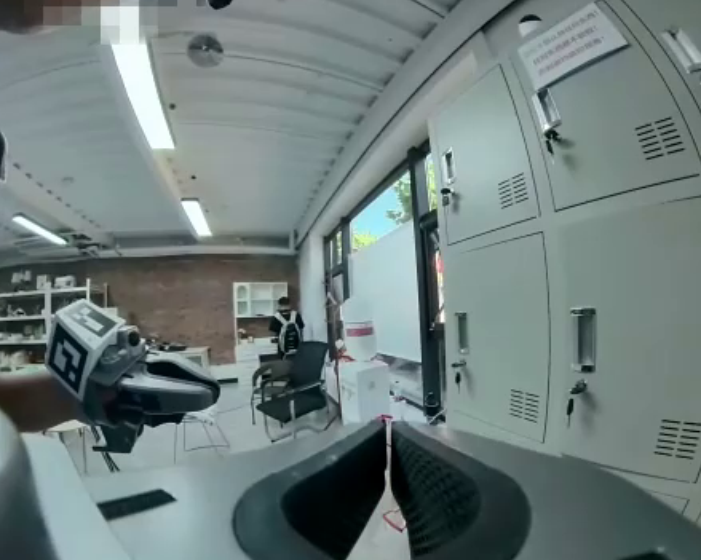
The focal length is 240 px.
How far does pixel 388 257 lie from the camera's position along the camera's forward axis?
2461mm

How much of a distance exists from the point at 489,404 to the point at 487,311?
22.8 cm

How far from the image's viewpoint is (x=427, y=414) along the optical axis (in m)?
1.626

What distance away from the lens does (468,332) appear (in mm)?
547

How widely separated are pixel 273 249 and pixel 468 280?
4.611 meters

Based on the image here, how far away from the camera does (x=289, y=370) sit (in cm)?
237.8

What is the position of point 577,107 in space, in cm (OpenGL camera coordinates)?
(40.4, 33.8, -27.7)

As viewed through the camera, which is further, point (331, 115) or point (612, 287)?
point (331, 115)

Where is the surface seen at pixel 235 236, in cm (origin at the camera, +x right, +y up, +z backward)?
(-227.1, 85.6, -461.8)

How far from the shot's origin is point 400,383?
2285 millimetres

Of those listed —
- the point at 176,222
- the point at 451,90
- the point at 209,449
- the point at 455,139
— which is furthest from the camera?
the point at 176,222

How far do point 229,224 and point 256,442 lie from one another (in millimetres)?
3543

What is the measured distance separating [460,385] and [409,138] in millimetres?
1953

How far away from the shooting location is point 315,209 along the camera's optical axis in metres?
3.637

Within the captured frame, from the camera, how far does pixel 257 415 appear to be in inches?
107.97

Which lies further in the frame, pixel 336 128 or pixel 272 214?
pixel 272 214

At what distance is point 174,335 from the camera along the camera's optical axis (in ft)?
13.277
